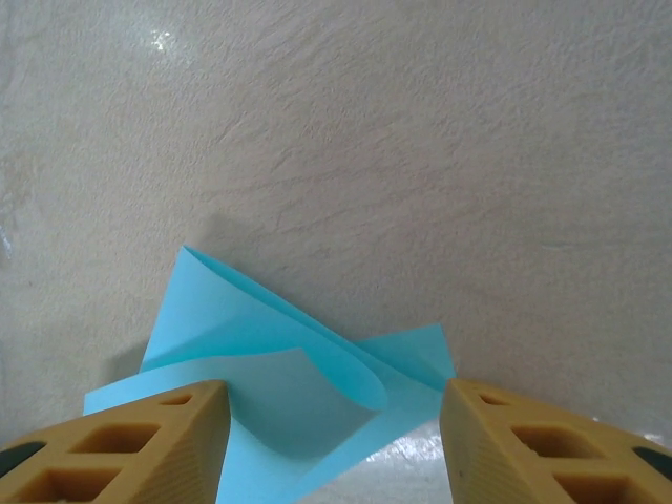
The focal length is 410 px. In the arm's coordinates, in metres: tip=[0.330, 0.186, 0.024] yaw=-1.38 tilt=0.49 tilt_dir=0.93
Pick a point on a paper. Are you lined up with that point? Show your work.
Paper: pixel (339, 398)
Spot straight below the gripper: (339, 395)
Offset right in the image ≈ 0.000 m
Offset up in the image ≈ -0.001 m
Image right, in the arm's axes = (cos(yaw), sin(yaw)) = (cos(-1.38), sin(-1.38)) = (0.190, -0.982)
Image up, in the arm's axes = (-sin(yaw), cos(yaw)) = (0.982, 0.190)
Move = offset right × image right + offset up × image up = 0.000 × (0.190, -0.982) + (-0.001) × (0.982, 0.190) = (-0.001, 0.000) m
Goal = tip + move = (0.330, 0.186) + (-0.001, 0.000) = (0.329, 0.186) m
Length of the move = √((-0.001)² + 0.000²) = 0.001 m
Lined up (within 0.02 m)? 0.001 < 0.02, so yes
